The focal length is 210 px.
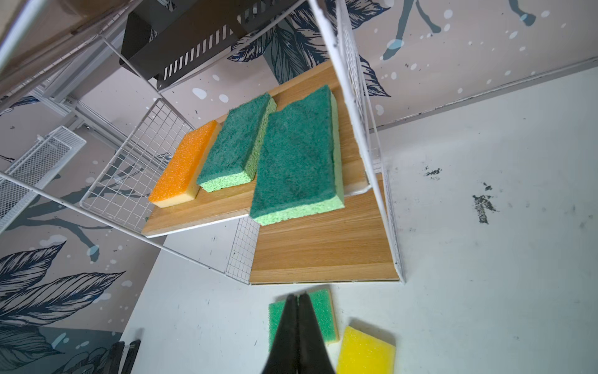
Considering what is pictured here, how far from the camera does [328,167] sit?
0.467 ft

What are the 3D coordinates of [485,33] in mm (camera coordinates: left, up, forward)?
(-338, 254, 379)

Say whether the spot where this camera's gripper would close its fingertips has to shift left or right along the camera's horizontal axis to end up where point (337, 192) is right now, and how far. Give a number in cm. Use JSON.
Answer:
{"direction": "right", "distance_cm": 2.6}

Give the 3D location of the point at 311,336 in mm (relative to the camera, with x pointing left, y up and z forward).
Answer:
(-4, -47, 69)

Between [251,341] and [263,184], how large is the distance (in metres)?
0.350

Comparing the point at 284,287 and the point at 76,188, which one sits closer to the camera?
the point at 284,287

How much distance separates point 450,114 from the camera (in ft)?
1.441

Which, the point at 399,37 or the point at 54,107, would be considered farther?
the point at 54,107

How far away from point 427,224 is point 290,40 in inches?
16.33

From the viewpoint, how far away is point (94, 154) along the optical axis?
2.047 ft

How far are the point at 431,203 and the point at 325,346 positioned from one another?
1.220 feet

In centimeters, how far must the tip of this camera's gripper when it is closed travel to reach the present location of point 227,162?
15.5

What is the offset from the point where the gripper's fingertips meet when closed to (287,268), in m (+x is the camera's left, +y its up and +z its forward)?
(0.021, -0.104, 0.317)

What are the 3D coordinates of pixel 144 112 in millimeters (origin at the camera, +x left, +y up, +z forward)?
(439, 193, 600)

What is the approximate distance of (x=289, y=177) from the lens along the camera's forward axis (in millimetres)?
156

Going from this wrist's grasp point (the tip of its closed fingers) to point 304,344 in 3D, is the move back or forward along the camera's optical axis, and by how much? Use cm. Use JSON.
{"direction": "back", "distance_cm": 2.9}

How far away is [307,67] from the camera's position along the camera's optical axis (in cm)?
46.3

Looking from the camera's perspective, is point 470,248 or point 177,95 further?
point 177,95

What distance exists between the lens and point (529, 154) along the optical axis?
1.099 ft

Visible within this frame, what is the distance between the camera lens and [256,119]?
23.4cm

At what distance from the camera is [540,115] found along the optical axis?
357mm

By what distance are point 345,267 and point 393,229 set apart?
0.340ft

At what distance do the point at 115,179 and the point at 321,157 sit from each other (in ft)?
2.539

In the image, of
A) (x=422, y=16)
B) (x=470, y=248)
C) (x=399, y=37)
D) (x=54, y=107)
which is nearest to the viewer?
(x=470, y=248)

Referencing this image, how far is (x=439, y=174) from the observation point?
0.385m

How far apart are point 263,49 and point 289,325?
49.3 centimetres

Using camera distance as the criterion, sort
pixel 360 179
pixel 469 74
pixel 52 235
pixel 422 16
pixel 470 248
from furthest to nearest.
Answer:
pixel 52 235 > pixel 469 74 > pixel 422 16 > pixel 470 248 > pixel 360 179
